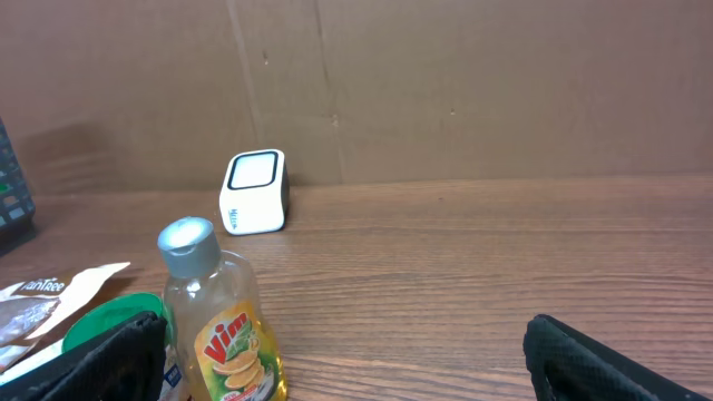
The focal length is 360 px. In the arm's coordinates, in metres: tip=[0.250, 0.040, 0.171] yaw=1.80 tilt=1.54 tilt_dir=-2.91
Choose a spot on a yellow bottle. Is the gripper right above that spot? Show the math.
Yellow bottle: pixel (223, 328)
Where the gripper would land: below the image
Error right in the image ≈ -0.092 m
Error up in the image ≈ 0.095 m
Image right, in the arm's axes = (cos(yaw), sin(yaw)) = (cos(1.80), sin(1.80)) = (-0.227, 0.974)
Image up, in the arm's axes = (-sin(yaw), cos(yaw)) = (-0.974, -0.227)
Move = error right × image right + error up × image up = -0.092 × (-0.227, 0.974) + 0.095 × (-0.974, -0.227) = (-0.072, -0.111) m
Goal = tip + move = (0.250, 0.040) + (-0.072, -0.111) = (0.178, -0.071) m
Distance to move = √((-0.072)² + (-0.111)²) = 0.132 m
Lined up (within 0.02 m)? 0.132 ≥ 0.02, so no
